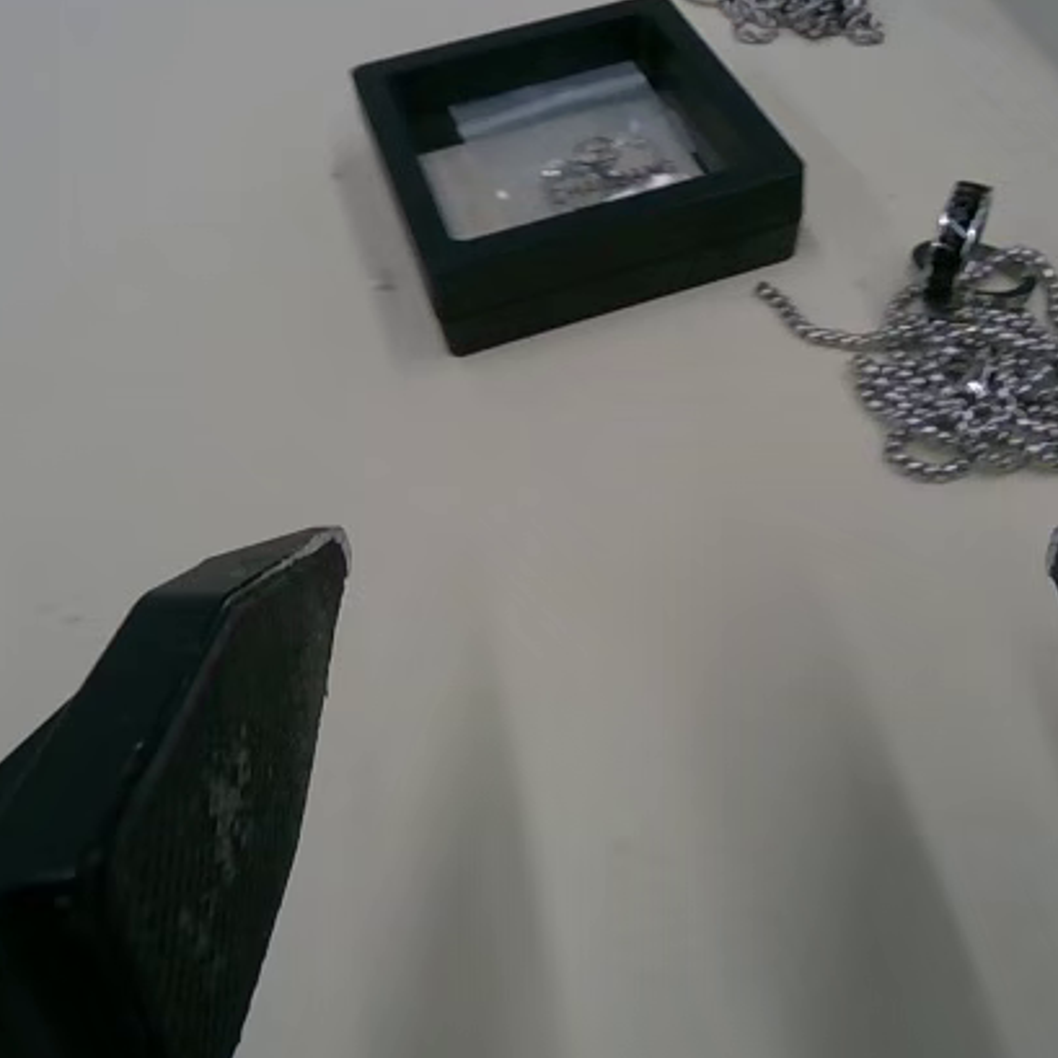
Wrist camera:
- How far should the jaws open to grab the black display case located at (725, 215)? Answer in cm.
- 6.7 cm.
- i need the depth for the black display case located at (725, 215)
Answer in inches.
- 6.9 in.
